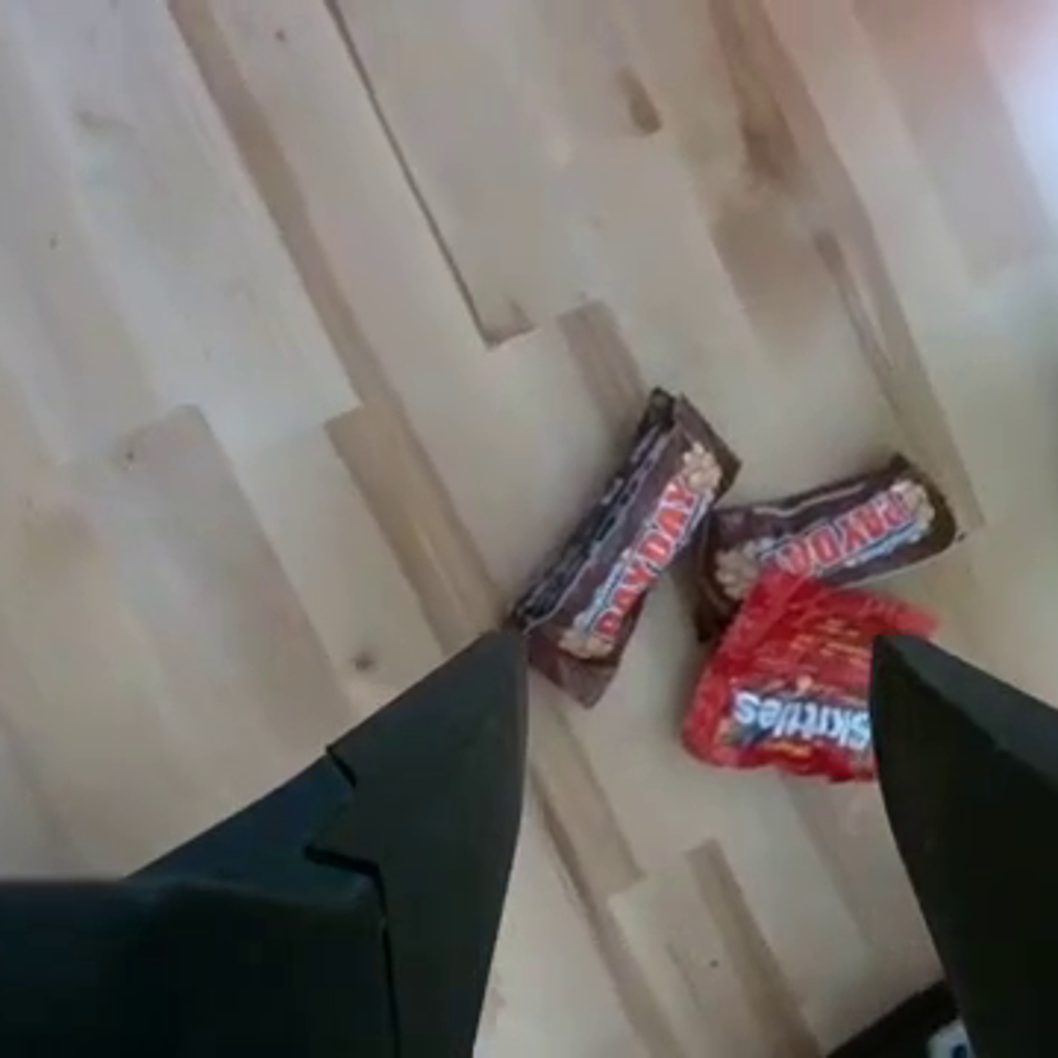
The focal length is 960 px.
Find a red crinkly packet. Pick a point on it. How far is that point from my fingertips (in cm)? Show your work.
Where the fingertips would meet: pixel (726, 687), depth ≈ 10.9 cm
Red crinkly packet: pixel (777, 706), depth ≈ 32.5 cm
Ahead = object depth - fingertip depth = 32.5 - 10.9 = 21.6 cm
Right of the fingertips ≈ 3.8 cm
Down from the fingertips ≈ 4.3 cm
Total distance = √(ahead² + right² + down²) = √(21.6² + 3.8² + 4.3²) = 22.3 cm
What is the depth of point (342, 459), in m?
0.299
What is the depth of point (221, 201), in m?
0.289
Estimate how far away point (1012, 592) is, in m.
0.361
